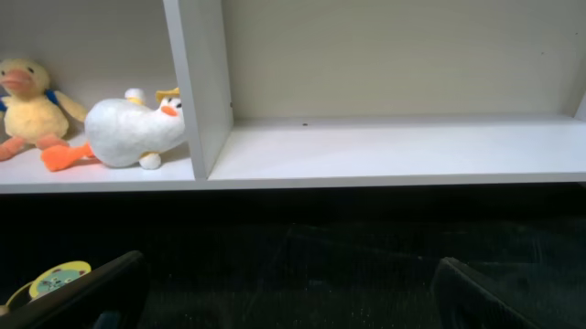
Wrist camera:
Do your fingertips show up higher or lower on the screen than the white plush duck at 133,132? lower
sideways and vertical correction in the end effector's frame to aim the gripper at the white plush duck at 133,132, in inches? 6.8 in left; 1.8 in down
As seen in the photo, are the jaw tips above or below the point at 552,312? above
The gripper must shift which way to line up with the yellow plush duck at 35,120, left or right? left
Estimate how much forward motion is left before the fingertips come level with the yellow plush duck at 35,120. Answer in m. about 0.285 m
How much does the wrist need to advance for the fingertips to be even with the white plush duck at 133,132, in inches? about 8.8 in
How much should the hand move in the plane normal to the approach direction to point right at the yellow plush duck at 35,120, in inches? 13.2 in left; 2.1 in down
